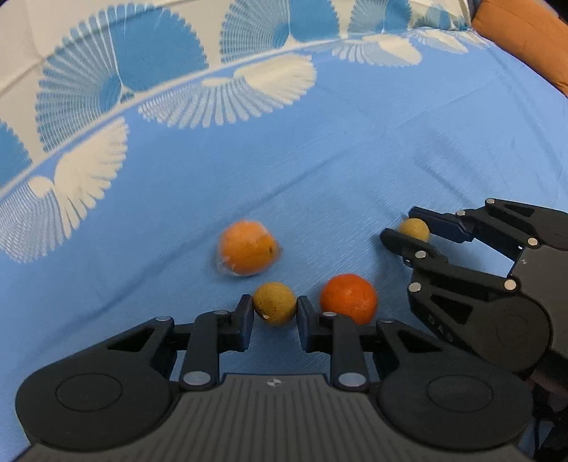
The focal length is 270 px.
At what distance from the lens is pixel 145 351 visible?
68 millimetres

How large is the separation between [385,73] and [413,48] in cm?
20.6

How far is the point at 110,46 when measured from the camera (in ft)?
0.764

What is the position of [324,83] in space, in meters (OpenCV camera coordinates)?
(0.065, -0.210, 0.315)

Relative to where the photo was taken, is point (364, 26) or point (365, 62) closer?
point (365, 62)

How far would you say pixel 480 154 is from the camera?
0.773ft

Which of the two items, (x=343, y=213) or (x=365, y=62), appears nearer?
(x=343, y=213)

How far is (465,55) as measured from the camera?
0.417 metres

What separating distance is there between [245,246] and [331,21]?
510 mm

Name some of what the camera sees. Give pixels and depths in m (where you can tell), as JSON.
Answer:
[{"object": "paler orange", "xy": [247, 247], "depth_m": 0.169}, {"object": "deep orange fruit", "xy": [349, 297], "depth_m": 0.150}, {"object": "orange-brown cushion", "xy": [525, 39]}, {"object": "small yellow fruit", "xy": [274, 307], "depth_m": 0.137}, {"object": "blue cloth", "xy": [320, 171], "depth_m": 0.232}]

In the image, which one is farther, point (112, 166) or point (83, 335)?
point (112, 166)

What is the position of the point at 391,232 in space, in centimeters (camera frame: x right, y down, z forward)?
(8.3, -0.3, 17.9)

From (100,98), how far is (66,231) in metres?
0.194

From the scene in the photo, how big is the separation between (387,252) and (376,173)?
0.263 ft

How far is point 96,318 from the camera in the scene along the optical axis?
6.89 inches

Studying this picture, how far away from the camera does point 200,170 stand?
245 millimetres

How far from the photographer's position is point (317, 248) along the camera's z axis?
19.3 cm

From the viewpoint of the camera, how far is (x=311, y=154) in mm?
244
